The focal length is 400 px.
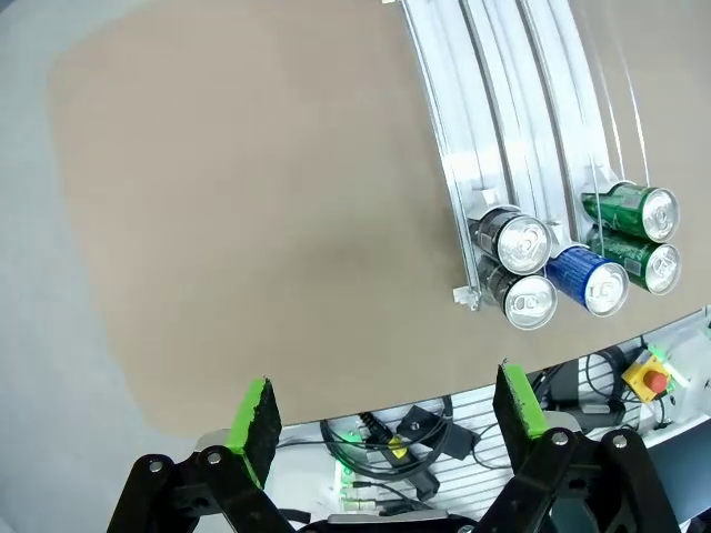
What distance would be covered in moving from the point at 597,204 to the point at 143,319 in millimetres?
574

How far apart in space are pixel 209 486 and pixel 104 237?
48.9cm

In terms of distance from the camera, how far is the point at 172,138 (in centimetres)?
43.2

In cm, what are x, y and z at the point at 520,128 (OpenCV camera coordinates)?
(18.9, -16.4, 41.4)

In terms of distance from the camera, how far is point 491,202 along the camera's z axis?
1.394ft

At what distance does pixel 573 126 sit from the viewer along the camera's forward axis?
0.410 metres

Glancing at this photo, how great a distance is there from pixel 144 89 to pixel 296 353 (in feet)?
1.266

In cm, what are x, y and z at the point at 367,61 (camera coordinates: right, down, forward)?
(1.4, -23.3, 40.7)

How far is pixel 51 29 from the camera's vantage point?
0.390 m

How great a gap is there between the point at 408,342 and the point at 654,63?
0.517 metres

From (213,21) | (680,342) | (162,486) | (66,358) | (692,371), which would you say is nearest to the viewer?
(162,486)

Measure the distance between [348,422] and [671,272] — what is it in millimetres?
557

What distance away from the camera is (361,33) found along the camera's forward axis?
398mm

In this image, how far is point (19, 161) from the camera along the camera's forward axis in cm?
46.2

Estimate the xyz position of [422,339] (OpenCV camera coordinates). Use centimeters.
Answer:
(8.3, 8.3, 48.7)

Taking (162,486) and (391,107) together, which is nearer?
(162,486)

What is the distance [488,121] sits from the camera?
0.413 meters

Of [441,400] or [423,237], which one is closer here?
[423,237]

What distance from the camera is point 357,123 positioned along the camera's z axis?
16.73 inches

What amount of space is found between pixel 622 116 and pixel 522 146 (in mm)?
161

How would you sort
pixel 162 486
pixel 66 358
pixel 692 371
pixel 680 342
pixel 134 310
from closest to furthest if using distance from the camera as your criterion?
pixel 162 486, pixel 134 310, pixel 692 371, pixel 680 342, pixel 66 358

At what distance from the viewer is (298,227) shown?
0.456 m

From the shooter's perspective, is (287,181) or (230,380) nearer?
(287,181)
